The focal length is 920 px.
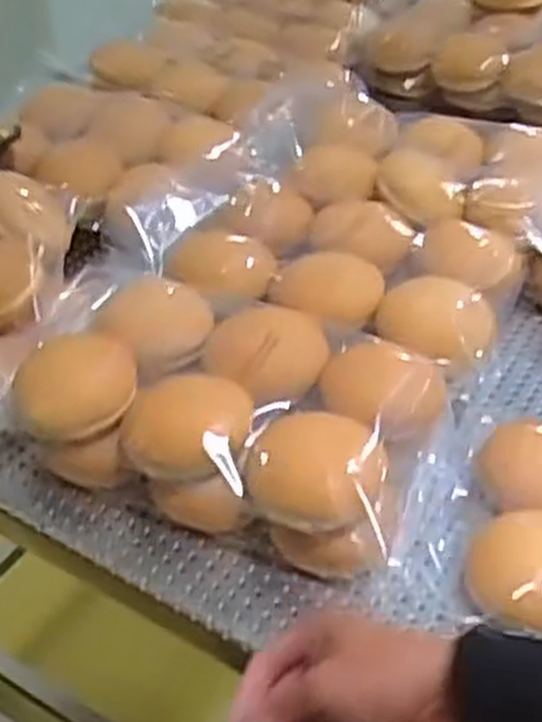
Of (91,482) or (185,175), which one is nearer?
(91,482)

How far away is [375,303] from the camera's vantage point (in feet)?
2.599

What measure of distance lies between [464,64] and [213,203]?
45.7 centimetres

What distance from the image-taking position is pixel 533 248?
846mm

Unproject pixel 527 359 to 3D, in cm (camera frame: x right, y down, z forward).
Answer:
(23.0, -0.1, 83.8)

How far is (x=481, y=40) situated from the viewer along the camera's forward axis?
3.788 feet

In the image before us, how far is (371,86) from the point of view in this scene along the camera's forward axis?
125.1 centimetres

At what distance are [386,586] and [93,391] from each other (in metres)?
0.267

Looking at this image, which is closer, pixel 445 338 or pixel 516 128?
pixel 445 338

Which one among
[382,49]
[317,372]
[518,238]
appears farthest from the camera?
[382,49]

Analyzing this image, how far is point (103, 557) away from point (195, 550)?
0.217 ft

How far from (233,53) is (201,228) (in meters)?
0.400

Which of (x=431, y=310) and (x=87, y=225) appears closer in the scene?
(x=431, y=310)

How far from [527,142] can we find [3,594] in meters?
0.982

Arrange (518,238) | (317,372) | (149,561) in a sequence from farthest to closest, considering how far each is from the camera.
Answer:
(518,238), (317,372), (149,561)

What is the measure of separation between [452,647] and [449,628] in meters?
0.161

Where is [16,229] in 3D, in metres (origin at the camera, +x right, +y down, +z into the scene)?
(-0.230, -0.119, 0.829)

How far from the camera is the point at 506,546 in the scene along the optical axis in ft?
2.107

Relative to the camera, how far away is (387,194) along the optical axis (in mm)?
887

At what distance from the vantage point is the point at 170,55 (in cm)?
112.2

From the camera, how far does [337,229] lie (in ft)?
2.857

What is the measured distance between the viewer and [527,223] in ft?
2.852

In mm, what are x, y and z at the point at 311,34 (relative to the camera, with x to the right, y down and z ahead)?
(51, -420, 1211)
